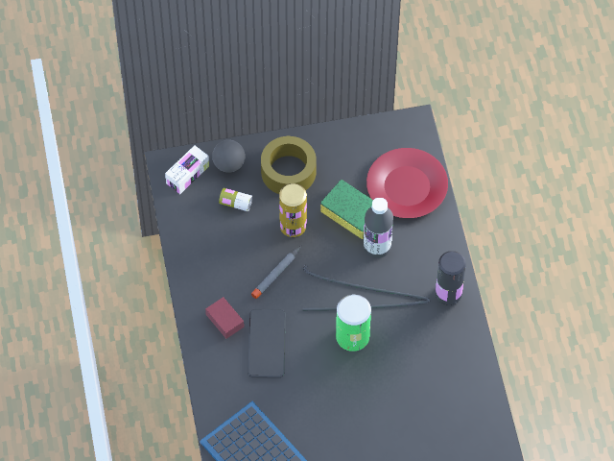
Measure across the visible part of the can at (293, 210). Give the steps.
Physical size ~ 4.9 cm
Endpoints: (280, 210), (305, 210)
Size in the image = 305 - 280 = 25 px
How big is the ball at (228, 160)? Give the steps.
Physical size ~ 6.4 cm
Endpoints: (228, 140), (228, 172)
Size in the image = 172 - 140 = 32 px
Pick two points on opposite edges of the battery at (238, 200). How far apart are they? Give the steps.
Physical size ~ 6.4 cm
Endpoints: (220, 195), (250, 203)
Size in the image = sqrt((250 - 220)**2 + (203 - 195)**2) = 31 px
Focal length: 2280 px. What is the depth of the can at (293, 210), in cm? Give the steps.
Depth = focal length * physical size / size in the image = 2280 * 4.9 / 25 = 446.9 cm
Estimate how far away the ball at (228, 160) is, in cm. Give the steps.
Depth = focal length * physical size / size in the image = 2280 * 6.4 / 32 = 456.0 cm
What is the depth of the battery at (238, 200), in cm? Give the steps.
Depth = focal length * physical size / size in the image = 2280 * 6.4 / 31 = 470.7 cm
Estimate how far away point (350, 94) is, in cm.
527.5
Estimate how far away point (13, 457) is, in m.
5.374
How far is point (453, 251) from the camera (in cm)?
443.3
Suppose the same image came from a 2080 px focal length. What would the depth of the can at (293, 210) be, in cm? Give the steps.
Depth = focal length * physical size / size in the image = 2080 * 4.9 / 25 = 407.7 cm
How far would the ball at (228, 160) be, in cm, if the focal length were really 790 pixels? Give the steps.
Depth = focal length * physical size / size in the image = 790 * 6.4 / 32 = 158.0 cm
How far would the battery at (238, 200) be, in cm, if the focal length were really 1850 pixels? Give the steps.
Depth = focal length * physical size / size in the image = 1850 * 6.4 / 31 = 381.9 cm
